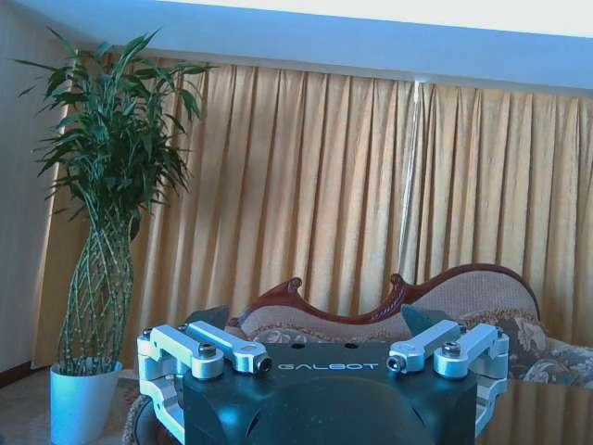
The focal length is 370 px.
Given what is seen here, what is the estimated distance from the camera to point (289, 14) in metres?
1.885

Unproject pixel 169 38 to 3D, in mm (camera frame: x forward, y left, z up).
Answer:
(2278, 812, 1190)

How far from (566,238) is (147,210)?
300.4 cm

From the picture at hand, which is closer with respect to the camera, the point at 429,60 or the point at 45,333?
the point at 429,60

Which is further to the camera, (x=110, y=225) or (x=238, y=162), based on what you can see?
(x=238, y=162)

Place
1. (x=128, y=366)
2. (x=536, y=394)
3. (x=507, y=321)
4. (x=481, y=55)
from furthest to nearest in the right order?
(x=128, y=366), (x=481, y=55), (x=507, y=321), (x=536, y=394)

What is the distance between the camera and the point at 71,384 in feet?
5.748

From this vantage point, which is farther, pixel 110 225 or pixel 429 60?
pixel 429 60

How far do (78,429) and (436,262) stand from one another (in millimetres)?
2356

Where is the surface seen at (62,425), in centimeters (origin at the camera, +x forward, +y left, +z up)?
(176.3, 114.8, -96.7)

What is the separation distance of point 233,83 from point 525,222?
2.350 m

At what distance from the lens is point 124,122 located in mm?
1843

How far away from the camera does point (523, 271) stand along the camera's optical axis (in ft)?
8.457

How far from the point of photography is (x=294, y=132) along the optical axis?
265.2cm

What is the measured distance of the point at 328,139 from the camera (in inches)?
104.08

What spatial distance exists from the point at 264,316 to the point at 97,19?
6.504 ft

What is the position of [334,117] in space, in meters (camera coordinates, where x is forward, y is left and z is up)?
(2.653, -0.262, 0.802)

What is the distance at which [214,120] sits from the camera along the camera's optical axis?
265.9 cm

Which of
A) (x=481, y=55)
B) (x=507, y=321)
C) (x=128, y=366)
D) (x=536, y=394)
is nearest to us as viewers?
(x=536, y=394)

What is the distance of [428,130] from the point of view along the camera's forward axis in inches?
104.51

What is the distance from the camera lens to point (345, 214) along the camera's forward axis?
8.547 feet

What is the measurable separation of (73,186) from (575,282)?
3.290 meters

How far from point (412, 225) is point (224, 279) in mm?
1395
